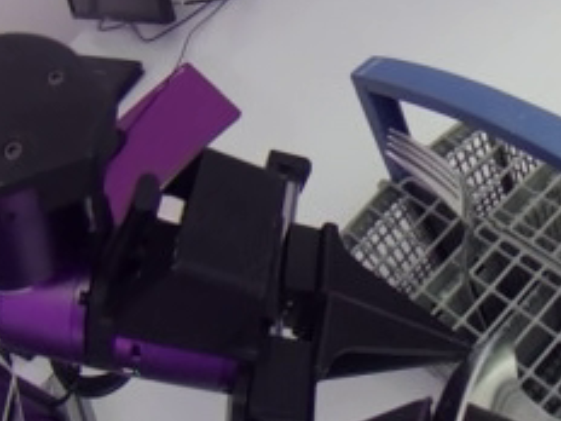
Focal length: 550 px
The distance from the camera to the point at (199,323) comes out to 0.161 meters.
The distance from the camera to the point at (44,337) comes out to 0.187 meters.
The distance from the camera to the point at (405,107) comes out to 0.547 meters.
The distance from the camera to the point at (30,146) comes out to 0.143 meters.
